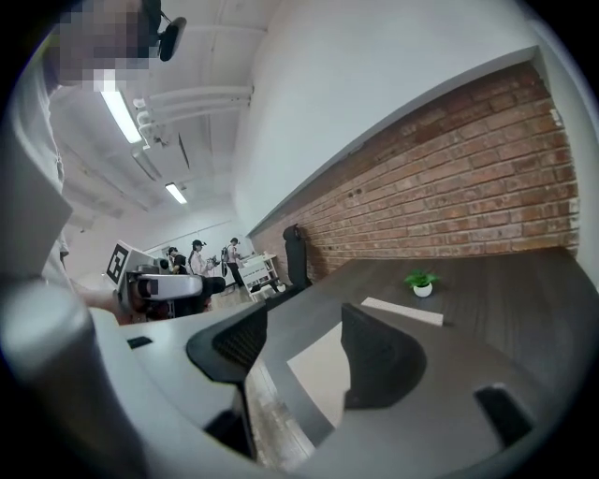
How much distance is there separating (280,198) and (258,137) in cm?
78.1

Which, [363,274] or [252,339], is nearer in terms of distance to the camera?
[252,339]

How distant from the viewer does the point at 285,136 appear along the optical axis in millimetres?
989

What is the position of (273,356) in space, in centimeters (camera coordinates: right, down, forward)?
(-9.9, 39.9, 37.2)

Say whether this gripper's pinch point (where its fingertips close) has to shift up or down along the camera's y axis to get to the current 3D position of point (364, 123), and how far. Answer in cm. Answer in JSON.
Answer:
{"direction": "up", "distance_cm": 54.8}

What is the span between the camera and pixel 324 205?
1.115m

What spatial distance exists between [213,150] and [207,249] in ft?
9.812

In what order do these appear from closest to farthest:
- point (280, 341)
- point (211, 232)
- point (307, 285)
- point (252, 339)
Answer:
1. point (252, 339)
2. point (280, 341)
3. point (307, 285)
4. point (211, 232)

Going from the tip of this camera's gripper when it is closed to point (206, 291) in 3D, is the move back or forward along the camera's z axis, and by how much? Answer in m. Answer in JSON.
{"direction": "forward", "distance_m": 0.064}

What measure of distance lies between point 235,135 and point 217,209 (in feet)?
9.136

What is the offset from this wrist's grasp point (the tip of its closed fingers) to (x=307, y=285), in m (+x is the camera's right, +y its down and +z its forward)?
(0.038, 0.430, 1.188)

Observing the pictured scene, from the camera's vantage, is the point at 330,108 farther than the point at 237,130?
No

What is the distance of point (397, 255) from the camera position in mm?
725

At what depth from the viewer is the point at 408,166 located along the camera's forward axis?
531 mm

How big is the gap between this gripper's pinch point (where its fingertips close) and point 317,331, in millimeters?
443

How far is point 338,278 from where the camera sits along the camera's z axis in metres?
0.800

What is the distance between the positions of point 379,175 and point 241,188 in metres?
2.867

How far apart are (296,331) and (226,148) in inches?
126.79

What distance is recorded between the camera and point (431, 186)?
47.6 centimetres

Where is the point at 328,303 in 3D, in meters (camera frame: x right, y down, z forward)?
(0.106, 0.306, 0.589)

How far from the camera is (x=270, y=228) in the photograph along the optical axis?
95.16 inches

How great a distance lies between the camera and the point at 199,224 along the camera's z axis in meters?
3.900

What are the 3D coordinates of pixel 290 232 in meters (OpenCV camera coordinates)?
(-0.139, -0.025, 1.442)

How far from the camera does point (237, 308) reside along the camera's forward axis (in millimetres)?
78

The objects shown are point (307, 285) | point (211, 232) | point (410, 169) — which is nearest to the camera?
point (410, 169)

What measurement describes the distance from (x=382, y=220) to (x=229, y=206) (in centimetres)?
478.8

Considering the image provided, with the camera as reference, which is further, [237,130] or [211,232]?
[211,232]
